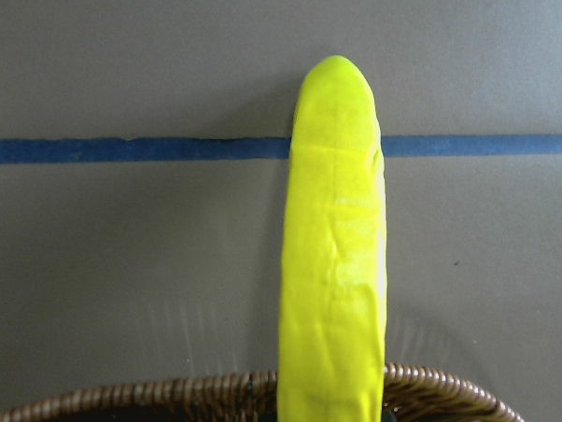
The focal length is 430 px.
<question>Which is the closer of the two, the spot at (430, 311) or the spot at (31, 341)?</question>
<answer>the spot at (31, 341)</answer>
<question>Looking at this photo, what's the depth of the spot at (442, 342)?</question>
<answer>22.5 cm</answer>
<question>The spot at (192, 124) and the spot at (509, 325): which one is nearer to the camera?</question>
<answer>the spot at (192, 124)</answer>
<question>Tell me the distance from the camera to the spot at (85, 310).</question>
<answer>18.9 cm</answer>
